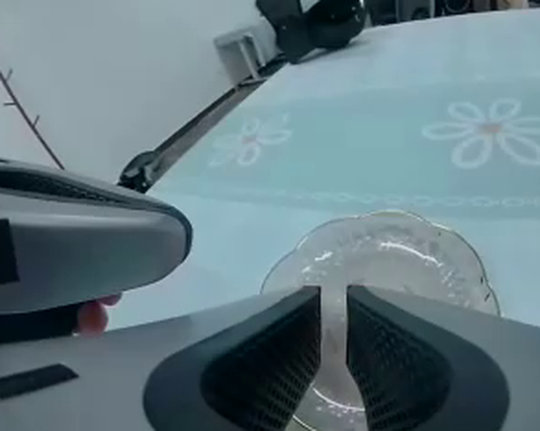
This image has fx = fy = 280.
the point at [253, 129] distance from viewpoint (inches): 19.1
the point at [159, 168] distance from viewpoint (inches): 100.0
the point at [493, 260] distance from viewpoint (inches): 6.4
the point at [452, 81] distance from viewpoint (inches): 12.9
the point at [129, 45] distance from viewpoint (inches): 88.5
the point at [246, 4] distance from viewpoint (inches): 114.9
